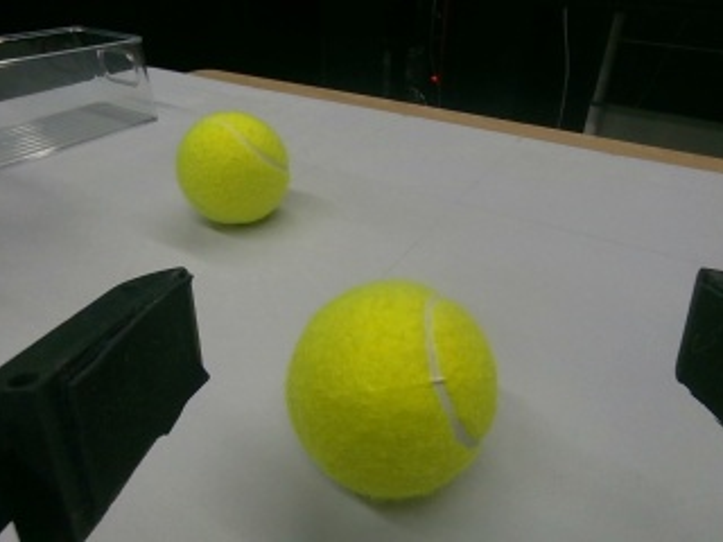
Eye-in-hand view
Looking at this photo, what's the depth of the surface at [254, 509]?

~0.160 m.

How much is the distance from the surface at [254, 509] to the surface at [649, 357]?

~0.170 m.

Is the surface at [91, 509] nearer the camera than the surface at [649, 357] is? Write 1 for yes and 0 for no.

1

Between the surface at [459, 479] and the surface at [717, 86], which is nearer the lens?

The surface at [459, 479].

